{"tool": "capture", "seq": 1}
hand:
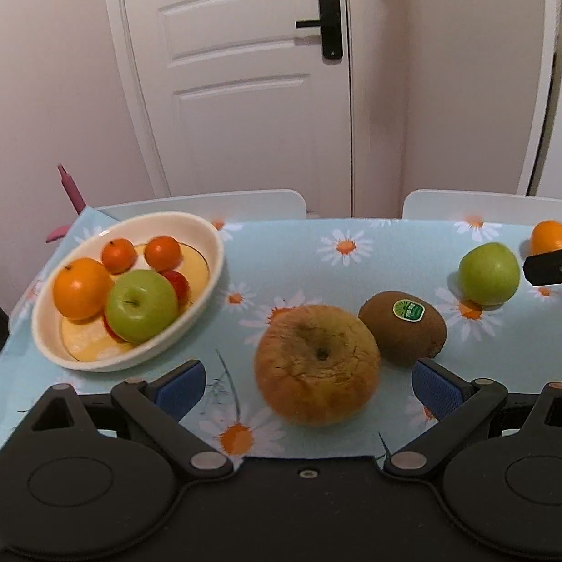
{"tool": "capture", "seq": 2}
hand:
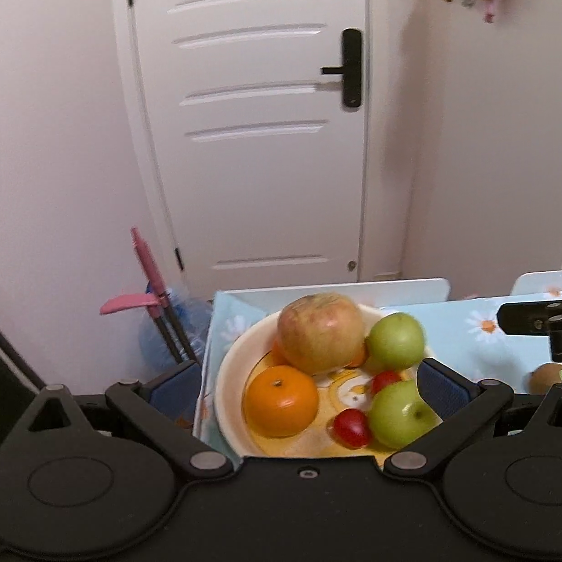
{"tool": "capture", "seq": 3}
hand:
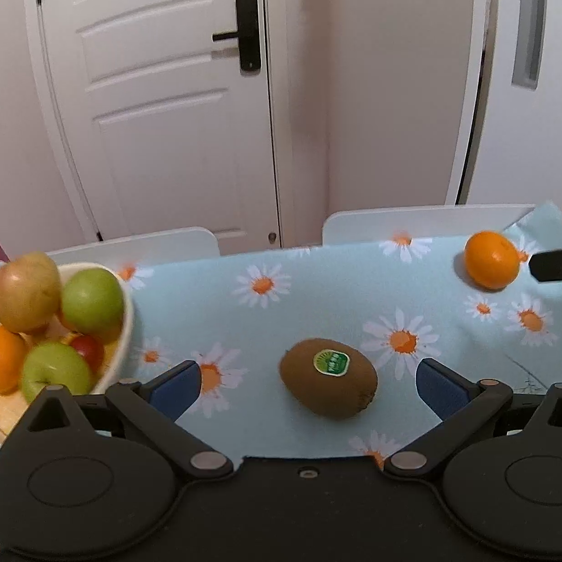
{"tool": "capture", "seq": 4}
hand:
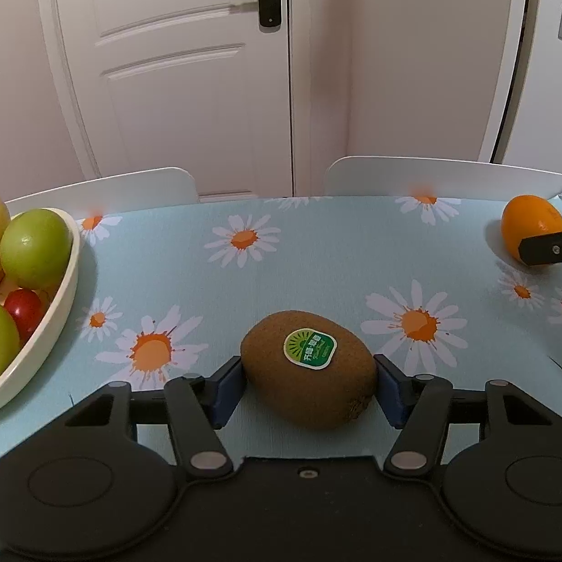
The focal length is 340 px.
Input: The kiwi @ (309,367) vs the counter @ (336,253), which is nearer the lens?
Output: kiwi
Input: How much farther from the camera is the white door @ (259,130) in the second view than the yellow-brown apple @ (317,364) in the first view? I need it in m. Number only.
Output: 0.89
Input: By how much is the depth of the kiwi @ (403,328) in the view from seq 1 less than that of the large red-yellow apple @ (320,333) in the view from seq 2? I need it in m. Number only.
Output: 0.04
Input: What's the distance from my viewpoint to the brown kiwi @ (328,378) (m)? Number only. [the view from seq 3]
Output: 0.19
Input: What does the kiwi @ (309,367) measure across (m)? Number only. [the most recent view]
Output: 0.06
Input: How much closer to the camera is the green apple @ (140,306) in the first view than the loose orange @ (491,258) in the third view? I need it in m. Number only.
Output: 0.07
